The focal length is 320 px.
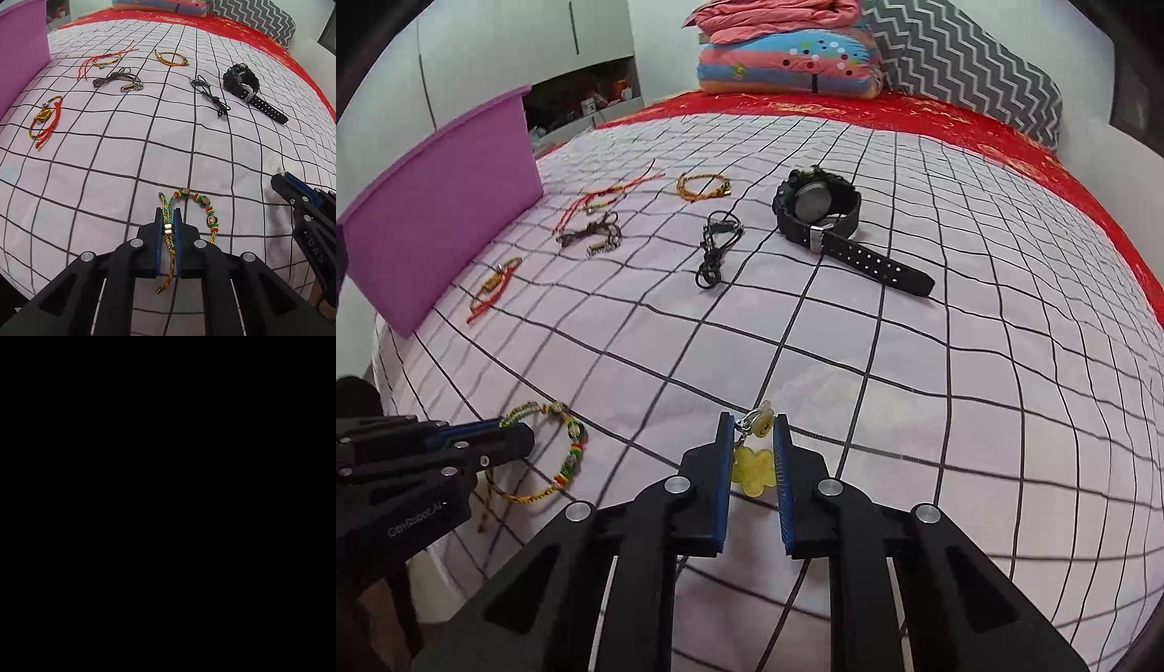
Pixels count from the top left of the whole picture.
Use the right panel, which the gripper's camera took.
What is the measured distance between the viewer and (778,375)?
0.157 meters

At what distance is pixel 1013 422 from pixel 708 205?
29.0 cm

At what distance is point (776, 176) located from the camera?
31.2cm

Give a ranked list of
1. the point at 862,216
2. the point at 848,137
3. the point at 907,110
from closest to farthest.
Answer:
the point at 862,216
the point at 848,137
the point at 907,110

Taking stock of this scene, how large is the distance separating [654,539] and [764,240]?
0.711ft

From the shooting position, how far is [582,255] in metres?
0.244

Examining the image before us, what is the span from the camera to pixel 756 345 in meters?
0.167

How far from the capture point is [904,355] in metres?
0.160

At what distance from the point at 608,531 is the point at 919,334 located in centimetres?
17.8

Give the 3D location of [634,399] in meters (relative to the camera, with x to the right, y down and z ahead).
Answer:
(-0.060, 0.024, 0.153)

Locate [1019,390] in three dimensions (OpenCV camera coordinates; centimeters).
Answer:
(15.3, 2.2, 13.4)

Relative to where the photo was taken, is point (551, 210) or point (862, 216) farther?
point (551, 210)

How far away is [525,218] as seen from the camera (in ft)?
1.017

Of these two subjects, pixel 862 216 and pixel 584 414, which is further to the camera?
pixel 862 216

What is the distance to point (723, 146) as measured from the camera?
1.307 ft

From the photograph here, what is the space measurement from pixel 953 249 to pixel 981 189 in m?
0.234

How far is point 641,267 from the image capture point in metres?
0.221
